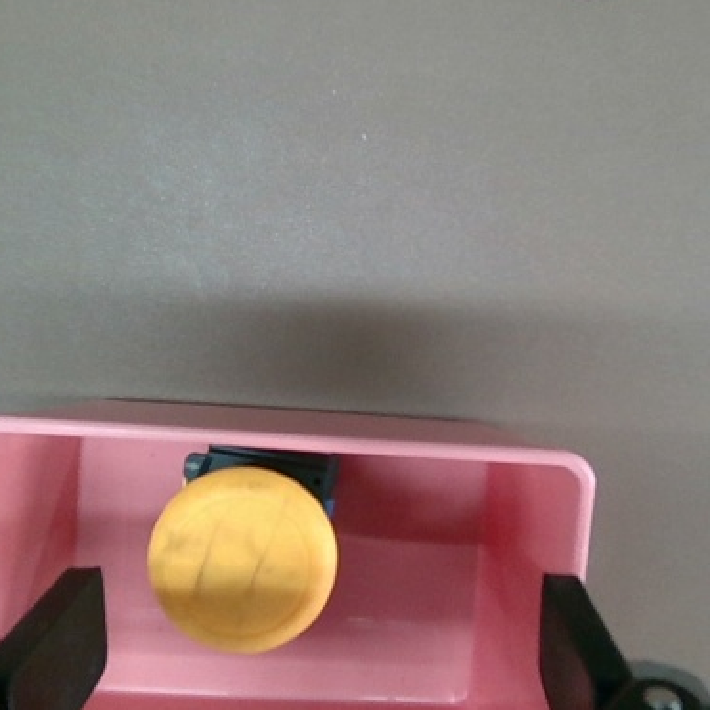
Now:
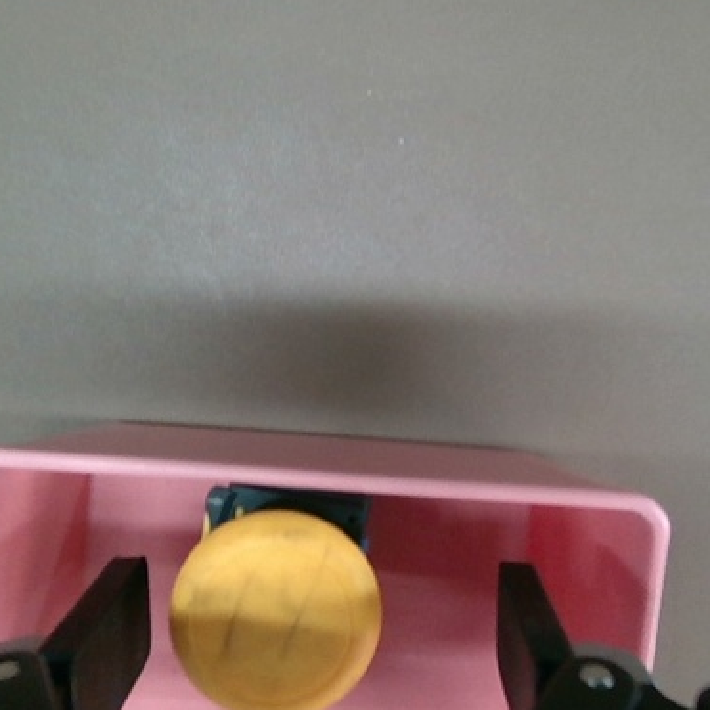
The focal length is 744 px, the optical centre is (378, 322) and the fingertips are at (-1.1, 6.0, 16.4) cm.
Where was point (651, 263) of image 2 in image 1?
[598, 248]
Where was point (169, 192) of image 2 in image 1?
[150, 186]
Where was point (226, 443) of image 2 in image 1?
[204, 414]
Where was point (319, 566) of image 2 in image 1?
[280, 513]
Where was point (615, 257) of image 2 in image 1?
[564, 243]
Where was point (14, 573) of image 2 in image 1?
[12, 530]
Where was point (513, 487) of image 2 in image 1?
[460, 447]
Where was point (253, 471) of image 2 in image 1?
[227, 435]
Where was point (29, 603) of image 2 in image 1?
[27, 560]
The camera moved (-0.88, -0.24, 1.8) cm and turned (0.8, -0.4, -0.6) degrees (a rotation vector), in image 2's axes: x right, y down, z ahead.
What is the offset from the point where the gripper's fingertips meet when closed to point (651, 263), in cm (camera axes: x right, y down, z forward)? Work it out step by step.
Match in image 1: (598, 248)
Lens distortion: small
Without the rotation = (598, 248) rotated by (-0.8, 0.4, 0.6) degrees = (604, 261)
Shift in x = 604 − 651 = -47 px
Pixels from centre = 604 − 378 = 226 px
Depth = (focal length × move right − pixels from centre × move ahead) / shift = (744 × (-0.88) − 226 × 1.8) / (-47) = (-654.72 − 406.8) / (-47) = -1061.52 / (-47) = 22.6 cm
Right of the camera = (x − centre x) × depth / focal length = (651 − 378) × 22.6 / 744 = 8.3 cm
Down from the camera = (y − centre y) × depth / focal length = (263 − 322) × 22.6 / 744 = -1.8 cm
Offset = (right, down, depth) − fingertips = (8.3, -1.8, 22.6) − (-1.1, 6.0, 16.4) = (9.4, -7.8, 6.2) cm
Would closing now pinch that exact spot? no
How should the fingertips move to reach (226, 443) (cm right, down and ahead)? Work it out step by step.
Match in image 1: (204, 414)
Lens distortion: small
Without the rotation = (204, 414) rotated by (-0.8, 0.4, 0.6) degrees = (208, 423)
Shift in y = 423 − 443 = -20 px
Pixels from centre = 423 − 322 = 101 px
Depth = (focal length × move down − pixels from centre × move ahead) / shift = (744 × (-0.24) − 101 × 1.8) / (-20) = (-178.56 − 181.8) / (-20) = -360.36 / (-20) = 18.0 cm
Right of the camera = (x − centre x) × depth / focal length = (226 − 378) × 18.0 / 744 = -3.7 cm
Down from the camera = (y − centre y) × depth / focal length = (443 − 322) × 18.0 / 744 = 2.9 cm
Offset = (right, down, depth) − fingertips = (-3.7, 2.9, 18.0) − (-1.1, 6.0, 16.4) = (-2.6, -3.1, 1.6) cm
Would closing now pinch that exact spot? no
